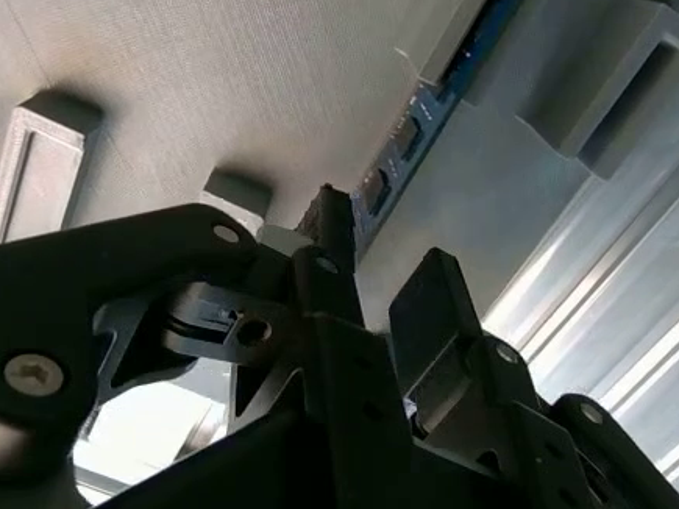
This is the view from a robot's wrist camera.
### Could you estimate how far the ram seen at column 437, row 97 is from the camera?
13.6 cm

### The spot at column 24, row 391 — depth?
6.7 cm

### Range to the spot at column 495, row 11?
12.6 cm

### How far is the ram seen at column 437, row 97 to the spot at column 71, row 170?
9.1 cm

### What's the depth of the spot at column 442, row 350 in this frame?
12.9 cm

### How far back from the lens is the spot at column 244, row 222?
16.0 cm

